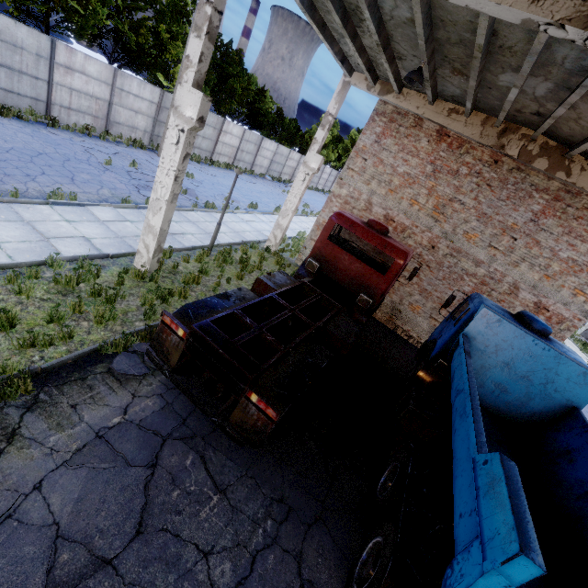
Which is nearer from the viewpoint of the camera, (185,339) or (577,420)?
(185,339)

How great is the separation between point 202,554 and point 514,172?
13380 mm

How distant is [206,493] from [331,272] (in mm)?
7162

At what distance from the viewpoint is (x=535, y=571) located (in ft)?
7.00

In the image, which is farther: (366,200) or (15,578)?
(366,200)

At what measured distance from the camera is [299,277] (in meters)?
10.3

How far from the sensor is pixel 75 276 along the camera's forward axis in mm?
6699

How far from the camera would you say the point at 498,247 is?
10.9 meters

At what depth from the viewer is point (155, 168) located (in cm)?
1712

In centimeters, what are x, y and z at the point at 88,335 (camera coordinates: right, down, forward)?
(-413, 84, 591)

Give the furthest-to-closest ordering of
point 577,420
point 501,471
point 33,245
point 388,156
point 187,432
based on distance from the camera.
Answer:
point 388,156
point 33,245
point 577,420
point 187,432
point 501,471

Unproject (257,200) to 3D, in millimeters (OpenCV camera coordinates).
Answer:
(-2748, -7062, 22266)

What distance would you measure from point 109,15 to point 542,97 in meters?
24.9

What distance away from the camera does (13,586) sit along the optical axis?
301 cm

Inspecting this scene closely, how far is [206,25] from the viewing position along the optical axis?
19.5 ft

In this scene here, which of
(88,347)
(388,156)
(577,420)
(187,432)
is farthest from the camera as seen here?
(388,156)

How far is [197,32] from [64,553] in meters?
8.82

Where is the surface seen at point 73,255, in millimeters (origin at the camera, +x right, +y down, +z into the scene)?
(-5590, -969, 7469)

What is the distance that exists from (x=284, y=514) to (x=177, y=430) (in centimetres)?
226

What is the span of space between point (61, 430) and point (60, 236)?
5.87m

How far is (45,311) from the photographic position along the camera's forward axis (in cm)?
592

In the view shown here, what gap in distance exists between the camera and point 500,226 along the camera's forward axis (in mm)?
10750
